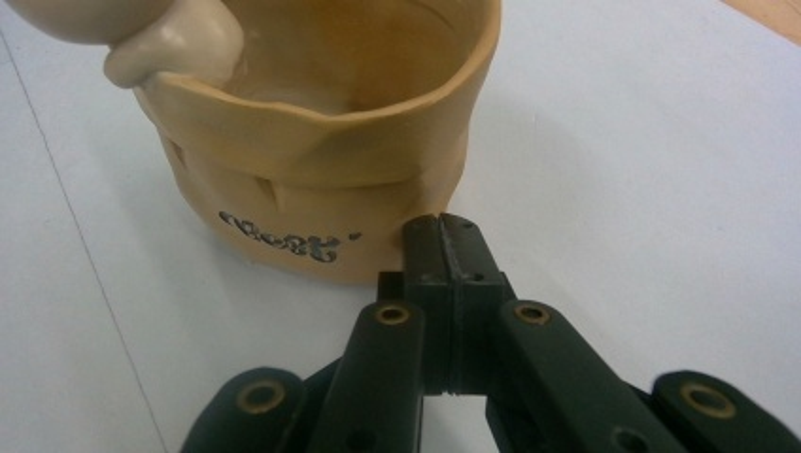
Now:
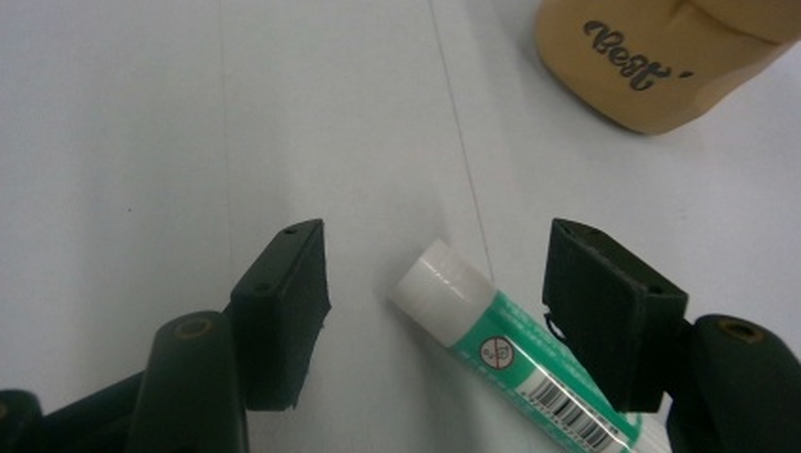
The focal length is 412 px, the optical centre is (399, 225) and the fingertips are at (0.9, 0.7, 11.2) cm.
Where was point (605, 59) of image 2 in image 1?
[267, 245]
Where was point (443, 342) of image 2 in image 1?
out of view
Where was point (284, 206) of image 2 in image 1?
out of view
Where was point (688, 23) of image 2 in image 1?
[296, 196]
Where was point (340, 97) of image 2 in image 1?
out of view
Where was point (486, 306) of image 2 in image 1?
out of view
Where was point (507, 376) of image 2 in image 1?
out of view
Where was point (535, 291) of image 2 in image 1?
out of view
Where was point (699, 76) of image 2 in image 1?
[371, 232]
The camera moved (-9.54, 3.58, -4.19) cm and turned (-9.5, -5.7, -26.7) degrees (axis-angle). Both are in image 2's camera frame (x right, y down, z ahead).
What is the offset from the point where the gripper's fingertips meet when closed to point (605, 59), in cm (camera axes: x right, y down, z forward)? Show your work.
Same point in image 1: (267, 245)
Lens distortion: small
With the camera's turn undone = (267, 245) rotated by (9.5, 5.7, 26.7) degrees = (328, 127)
Disparity in x = 328 - 605 = -277 px
Pixels from centre = 328 - 399 = -71 px
Depth = (focal length × move right - pixels from centre × move ahead) / disparity = (412 × (-9.54) - (-71) × (-4.19)) / (-277) = (-3930.48 - 297.49) / (-277) = -4227.97 / (-277) = 15.3 cm
Right of the camera = (x - centre x) × depth / focal length = (605 - 399) × 15.3 / 412 = 7.7 cm
Down from the camera = (y - centre y) × depth / focal length = (59 - 225) × 15.3 / 412 = -6.2 cm
Offset = (right, down, depth) - fingertips = (7.7, -6.2, 15.3) - (0.9, 0.7, 11.2) = (6.8, -6.9, 4.1) cm
Would closing now pinch that exact spot? no
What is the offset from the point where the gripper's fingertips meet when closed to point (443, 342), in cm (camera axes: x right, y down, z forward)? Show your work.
Same point in image 1: out of view, so can't triangulate
Estimated depth ≈ 12.8 cm
Right of the camera = (x - centre x) × depth / focal length = (443 - 399) × 12.8 / 412 = 1.4 cm
Down from the camera = (y - centre y) × depth / focal length = (342 - 225) × 12.8 / 412 = 3.6 cm
Offset = (right, down, depth) - fingertips = (1.4, 3.6, 12.8) - (0.9, 0.7, 11.2) = (0.5, 2.9, 1.6) cm
Would closing now pinch that exact spot? no
